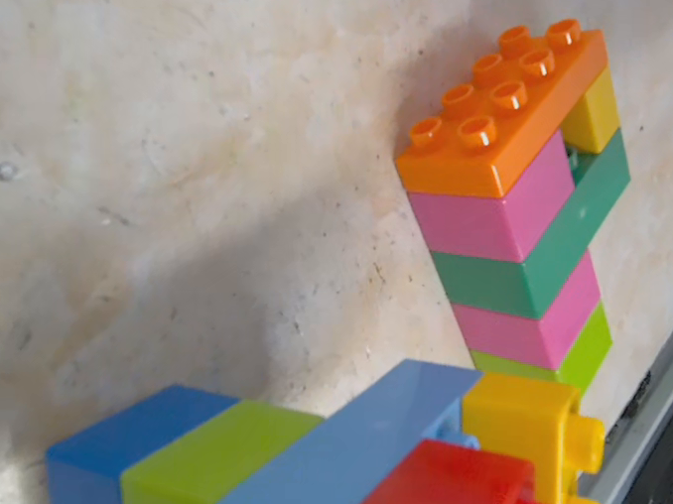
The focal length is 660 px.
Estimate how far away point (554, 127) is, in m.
0.17
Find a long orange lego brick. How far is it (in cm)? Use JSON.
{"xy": [474, 149], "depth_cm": 15.8}
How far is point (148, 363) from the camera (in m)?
0.13
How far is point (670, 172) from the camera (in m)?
0.31
